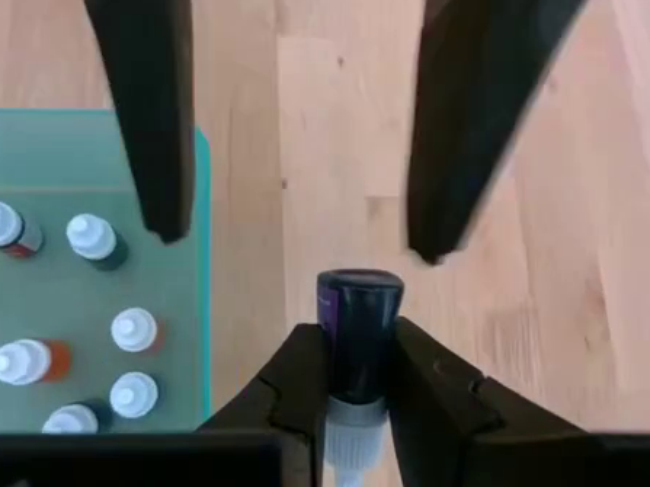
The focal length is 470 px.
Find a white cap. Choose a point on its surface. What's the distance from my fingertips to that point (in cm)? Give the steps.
Where the fingertips would meet: pixel (354, 333), depth ≈ 10.9 cm
White cap: pixel (133, 397), depth ≈ 18.4 cm
Ahead = object depth - fingertip depth = 18.4 - 10.9 = 7.5 cm
Right of the fingertips ≈ -8.0 cm
Down from the fingertips ≈ 3.8 cm
Total distance = √(ahead² + right² + down²) = √(7.5² + (-8.0)² + 3.8²) = 11.6 cm
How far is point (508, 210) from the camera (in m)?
0.272
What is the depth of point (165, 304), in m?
0.228
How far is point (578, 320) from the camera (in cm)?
26.7
